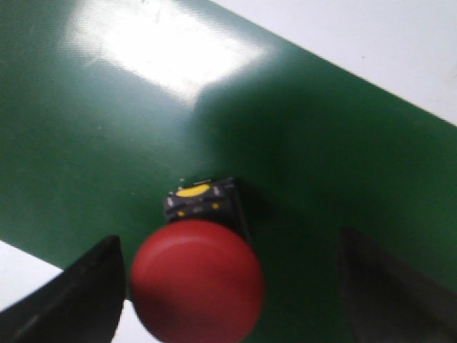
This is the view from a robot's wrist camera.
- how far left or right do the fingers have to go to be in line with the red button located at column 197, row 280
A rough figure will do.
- About 1 cm left.
